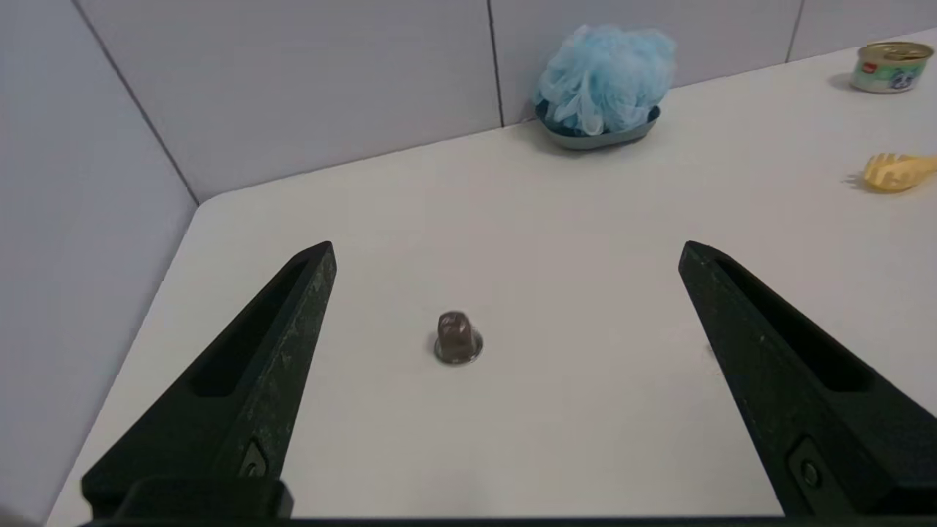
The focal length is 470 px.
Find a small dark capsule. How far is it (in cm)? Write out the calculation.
Position in the image: (457, 339)
Edge pixels: (455, 364), (464, 312)
Span in the image = √((464 - 455)² + (364 - 312)²) = 53 px
Actual span ≈ 3.7 cm
Distance from the camera = focal length × actual span / span in the image = 470 × 3.7 / 53 = 32.8 cm
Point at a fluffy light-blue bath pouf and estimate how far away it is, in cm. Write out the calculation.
Position in the image: (604, 76)
Edge pixels: (540, 75), (667, 92)
Span in the image = √((667 - 540)² + (92 - 75)²) = 128 px
Actual span ≈ 13.6 cm
Distance from the camera = focal length × actual span / span in the image = 470 × 13.6 / 128 = 49.9 cm
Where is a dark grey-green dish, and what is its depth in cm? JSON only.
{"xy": [602, 137], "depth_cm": 51.4}
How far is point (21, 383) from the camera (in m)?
0.297
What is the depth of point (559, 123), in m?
0.537
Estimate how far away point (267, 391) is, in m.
0.081
